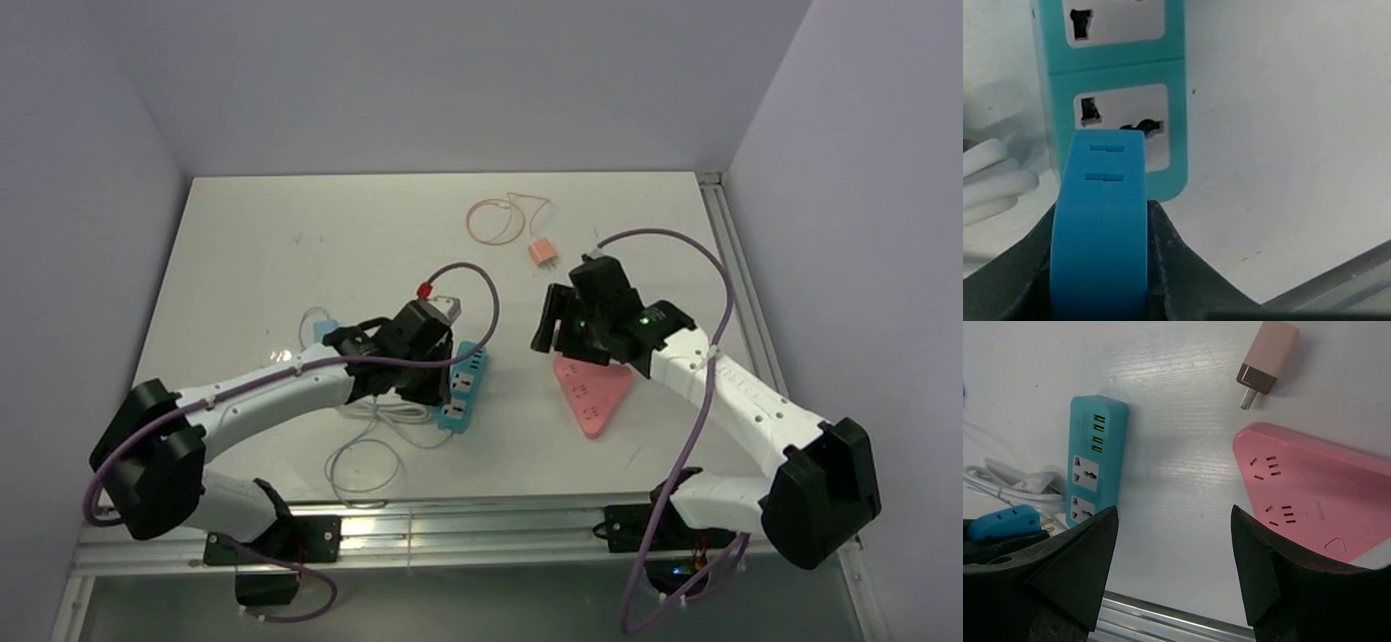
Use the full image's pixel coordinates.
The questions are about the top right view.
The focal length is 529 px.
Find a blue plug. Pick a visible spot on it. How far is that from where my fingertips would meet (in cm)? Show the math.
Where the fingertips would meet: pixel (1113, 209), depth ≈ 14.9 cm
Blue plug: pixel (1099, 211), depth ≈ 10.2 cm
Ahead = object depth - fingertip depth = 10.2 - 14.9 = -4.7 cm
Right of the fingertips ≈ -0.1 cm
Down from the fingertips ≈ -0.5 cm
Distance = √(ahead² + right² + down²) = √((-4.7)² + (-0.1)² + (-0.5)²) = 4.7 cm
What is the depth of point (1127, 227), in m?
0.099
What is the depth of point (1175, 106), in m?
0.190
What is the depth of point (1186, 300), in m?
0.079
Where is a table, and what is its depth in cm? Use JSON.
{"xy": [1352, 90], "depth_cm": 24.5}
